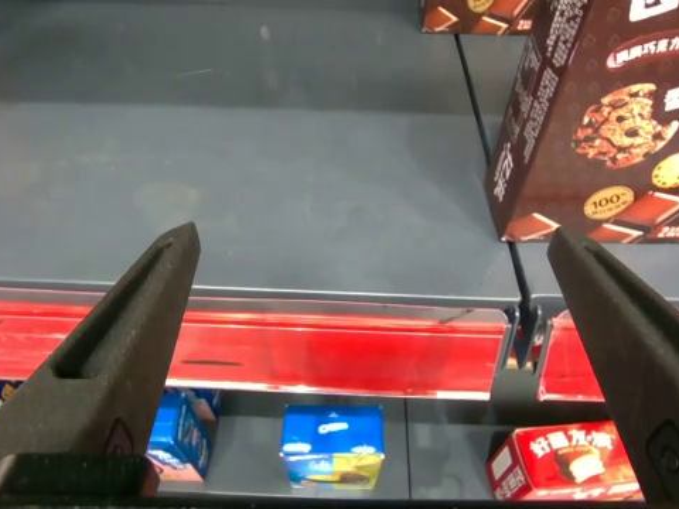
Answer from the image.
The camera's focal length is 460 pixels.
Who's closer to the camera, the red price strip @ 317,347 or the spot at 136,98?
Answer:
The red price strip @ 317,347 is the nearer one.
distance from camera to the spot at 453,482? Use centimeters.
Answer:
53.5 centimeters.
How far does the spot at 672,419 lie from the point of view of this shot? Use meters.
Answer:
Around 0.078 meters.
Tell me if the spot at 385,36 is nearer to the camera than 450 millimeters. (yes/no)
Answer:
yes
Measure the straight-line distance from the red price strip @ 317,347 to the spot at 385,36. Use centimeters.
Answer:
25.8 centimeters or so.
